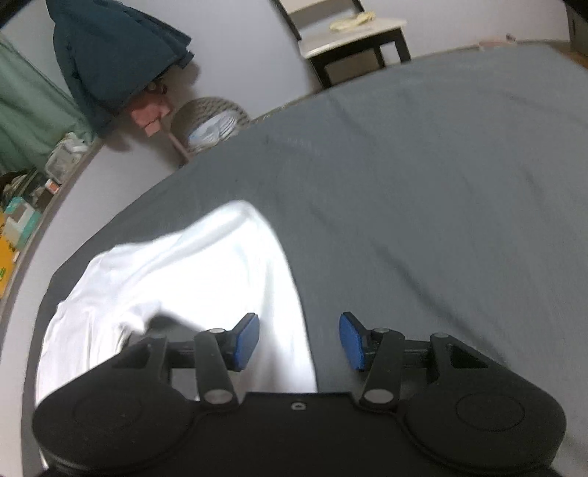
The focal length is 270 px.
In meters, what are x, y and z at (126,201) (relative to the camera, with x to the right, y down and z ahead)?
(-0.844, -0.264, 1.154)

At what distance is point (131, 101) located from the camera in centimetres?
96.3

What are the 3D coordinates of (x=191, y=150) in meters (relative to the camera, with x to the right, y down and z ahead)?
(-0.558, -0.558, 1.306)

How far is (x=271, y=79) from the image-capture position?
124.5 centimetres

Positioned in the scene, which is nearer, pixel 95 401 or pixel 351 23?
pixel 95 401

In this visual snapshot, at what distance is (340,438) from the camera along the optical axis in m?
0.045

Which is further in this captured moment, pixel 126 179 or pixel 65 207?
pixel 126 179

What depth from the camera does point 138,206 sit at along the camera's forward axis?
1.431 feet

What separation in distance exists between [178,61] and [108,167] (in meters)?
0.624

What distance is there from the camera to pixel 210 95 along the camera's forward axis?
129.1cm

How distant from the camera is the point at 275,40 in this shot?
1064 millimetres

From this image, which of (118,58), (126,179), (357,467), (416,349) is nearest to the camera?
(357,467)

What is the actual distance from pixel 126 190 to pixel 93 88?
1.833ft

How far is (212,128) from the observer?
1198mm

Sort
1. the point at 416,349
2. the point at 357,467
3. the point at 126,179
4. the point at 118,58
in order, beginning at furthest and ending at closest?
the point at 126,179
the point at 118,58
the point at 416,349
the point at 357,467

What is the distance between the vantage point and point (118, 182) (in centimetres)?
112.2

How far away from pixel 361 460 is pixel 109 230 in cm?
58.2

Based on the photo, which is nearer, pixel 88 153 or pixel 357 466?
pixel 357 466

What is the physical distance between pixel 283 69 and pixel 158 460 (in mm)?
1543

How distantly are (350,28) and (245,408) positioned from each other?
3.998ft

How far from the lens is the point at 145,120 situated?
1.048 m

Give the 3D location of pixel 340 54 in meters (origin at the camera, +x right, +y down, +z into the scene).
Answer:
(0.160, -0.728, 0.787)

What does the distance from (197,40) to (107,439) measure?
1.569 metres
